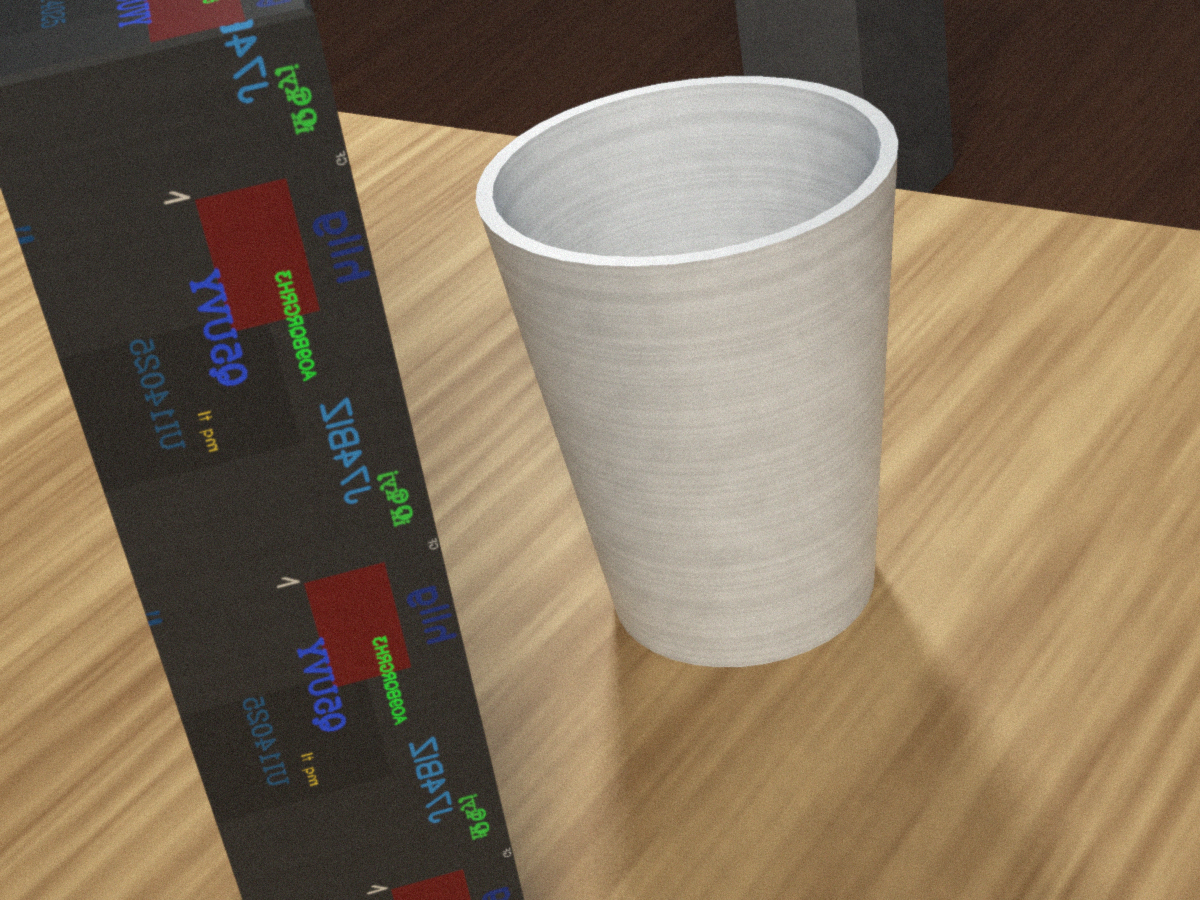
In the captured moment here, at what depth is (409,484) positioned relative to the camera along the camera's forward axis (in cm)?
26.0

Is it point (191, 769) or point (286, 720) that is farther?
point (191, 769)

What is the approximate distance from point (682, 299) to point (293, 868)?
114 millimetres

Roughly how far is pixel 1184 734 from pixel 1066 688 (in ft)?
0.08

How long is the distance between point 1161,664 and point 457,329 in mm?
216

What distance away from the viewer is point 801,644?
0.39m

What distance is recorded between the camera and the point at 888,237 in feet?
1.18

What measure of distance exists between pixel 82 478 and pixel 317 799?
0.23 metres

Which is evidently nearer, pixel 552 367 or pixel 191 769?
pixel 552 367

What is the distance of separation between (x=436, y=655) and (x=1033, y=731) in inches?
5.42

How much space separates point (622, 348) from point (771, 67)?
1.60 m

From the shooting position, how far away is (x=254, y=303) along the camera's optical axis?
0.24 m

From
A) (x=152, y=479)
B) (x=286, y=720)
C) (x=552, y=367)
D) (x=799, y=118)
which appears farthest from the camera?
(x=799, y=118)

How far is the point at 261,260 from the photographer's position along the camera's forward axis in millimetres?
240

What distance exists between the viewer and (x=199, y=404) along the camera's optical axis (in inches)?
9.75

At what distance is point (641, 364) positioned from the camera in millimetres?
350

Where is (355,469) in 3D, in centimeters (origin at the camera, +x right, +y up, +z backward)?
(-3.1, -0.2, -25.7)

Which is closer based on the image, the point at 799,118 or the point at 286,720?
the point at 286,720

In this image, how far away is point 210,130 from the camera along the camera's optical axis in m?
0.23

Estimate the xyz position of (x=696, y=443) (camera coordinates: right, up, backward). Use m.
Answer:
(0.017, 0.001, -0.359)

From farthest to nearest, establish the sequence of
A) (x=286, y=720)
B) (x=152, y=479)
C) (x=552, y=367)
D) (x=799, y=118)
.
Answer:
(x=799, y=118)
(x=552, y=367)
(x=286, y=720)
(x=152, y=479)

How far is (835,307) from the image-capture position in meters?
0.35

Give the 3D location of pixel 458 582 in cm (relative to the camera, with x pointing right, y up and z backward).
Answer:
(-3.0, -2.8, -43.2)
